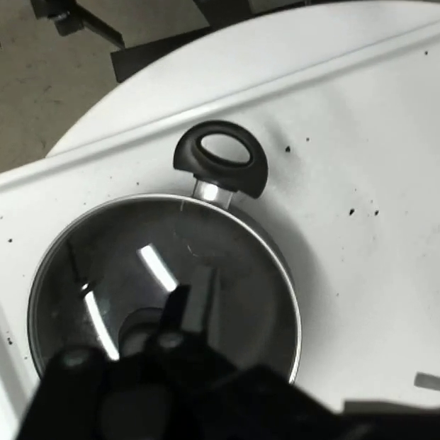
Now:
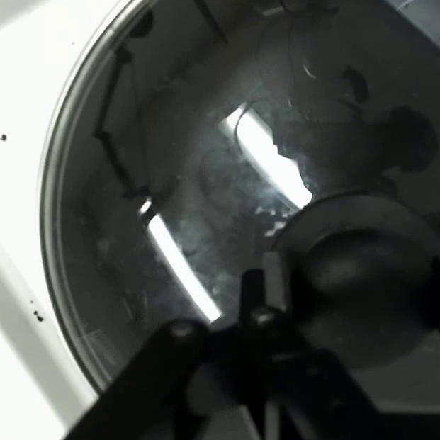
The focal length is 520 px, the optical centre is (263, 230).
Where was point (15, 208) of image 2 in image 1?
[9, 279]
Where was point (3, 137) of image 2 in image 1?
[9, 240]
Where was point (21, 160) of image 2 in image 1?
[18, 254]
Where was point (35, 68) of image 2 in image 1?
[34, 209]
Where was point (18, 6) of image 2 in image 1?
[32, 180]
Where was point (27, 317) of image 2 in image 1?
[4, 342]
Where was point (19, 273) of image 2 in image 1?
[4, 314]
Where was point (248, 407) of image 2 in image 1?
on the gripper
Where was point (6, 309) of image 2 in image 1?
out of view
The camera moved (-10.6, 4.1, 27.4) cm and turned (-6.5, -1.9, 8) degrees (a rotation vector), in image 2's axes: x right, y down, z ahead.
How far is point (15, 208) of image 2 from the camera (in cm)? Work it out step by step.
Match in image 1: (9, 279)
Lens distortion: small
With the camera's turn undone = (9, 279) rotated by (6.5, 1.9, -8) degrees = (37, 253)
Disparity in y = 253 - 208 = 45 px
Pixels from centre = 253 - 230 = 23 px
Depth = (focal length * move down - pixels from centre * move ahead) / disparity = (520 * 4.1 - 23 * 27.4) / 45 = (2132 - 630.2) / 45 = 1501.8 / 45 = 33.4 cm
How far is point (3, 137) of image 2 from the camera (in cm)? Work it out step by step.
Match in image 1: (9, 240)
Lens distortion: small
With the camera's turn undone = (9, 240) rotated by (6.5, 1.9, -8) degrees = (30, 215)
Disparity in y = 215 - 137 = 78 px
Pixels from centre = 215 - 230 = -15 px
Depth = (focal length * move down - pixels from centre * move ahead) / disparity = (520 * 4.1 - (-15) * 27.4) / 78 = (2132 - (-411)) / 78 = 2543 / 78 = 32.6 cm
